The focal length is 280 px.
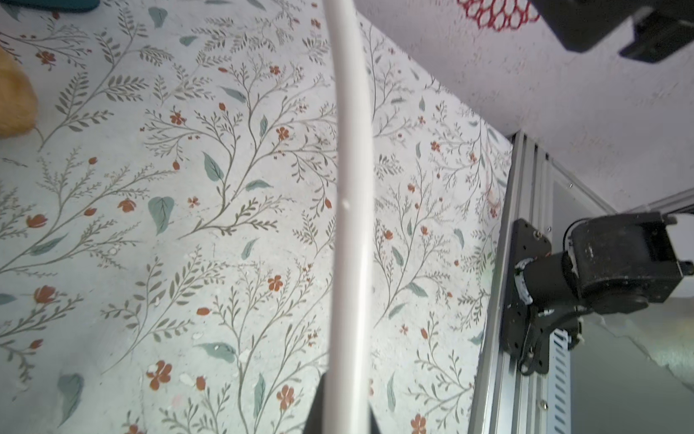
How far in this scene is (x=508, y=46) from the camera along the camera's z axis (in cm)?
48.8

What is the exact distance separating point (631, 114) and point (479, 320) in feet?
1.465

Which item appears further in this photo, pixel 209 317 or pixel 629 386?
pixel 629 386

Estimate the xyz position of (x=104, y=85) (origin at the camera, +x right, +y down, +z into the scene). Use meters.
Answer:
(-0.226, -0.115, 0.267)

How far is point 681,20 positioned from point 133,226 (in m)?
0.316

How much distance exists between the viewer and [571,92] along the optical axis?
0.494m

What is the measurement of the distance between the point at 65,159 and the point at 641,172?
2.760 feet

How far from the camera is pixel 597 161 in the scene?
55.1 centimetres

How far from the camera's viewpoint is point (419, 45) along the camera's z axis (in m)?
0.541

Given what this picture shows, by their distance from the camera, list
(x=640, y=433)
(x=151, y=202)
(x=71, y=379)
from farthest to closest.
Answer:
(x=640, y=433), (x=151, y=202), (x=71, y=379)

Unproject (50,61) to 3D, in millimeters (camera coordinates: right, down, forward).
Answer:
(-265, -130, 256)

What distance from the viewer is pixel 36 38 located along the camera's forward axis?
0.850 ft

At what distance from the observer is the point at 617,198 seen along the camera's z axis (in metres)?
0.585

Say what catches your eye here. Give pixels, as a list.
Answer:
- cord (348, 193)

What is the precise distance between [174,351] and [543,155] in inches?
26.27

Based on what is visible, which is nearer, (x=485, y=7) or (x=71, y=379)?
(x=71, y=379)

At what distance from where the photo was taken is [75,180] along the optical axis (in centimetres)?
22.7

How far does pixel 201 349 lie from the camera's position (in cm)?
21.7
